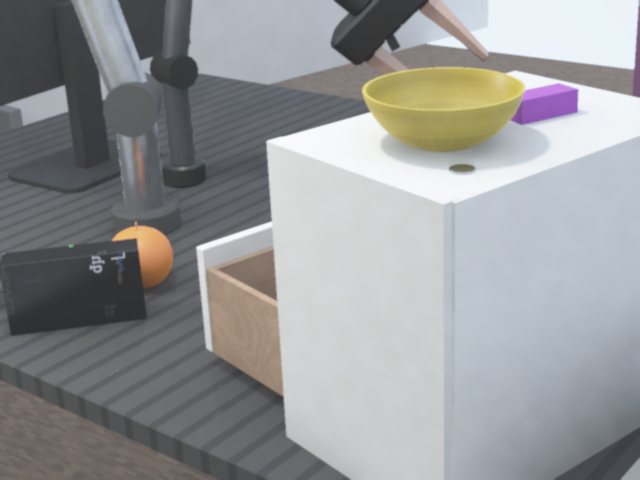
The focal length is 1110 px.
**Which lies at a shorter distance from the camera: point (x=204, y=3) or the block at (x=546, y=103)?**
the block at (x=546, y=103)

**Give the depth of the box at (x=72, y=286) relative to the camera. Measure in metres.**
1.30 meters

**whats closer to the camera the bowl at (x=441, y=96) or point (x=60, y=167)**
the bowl at (x=441, y=96)

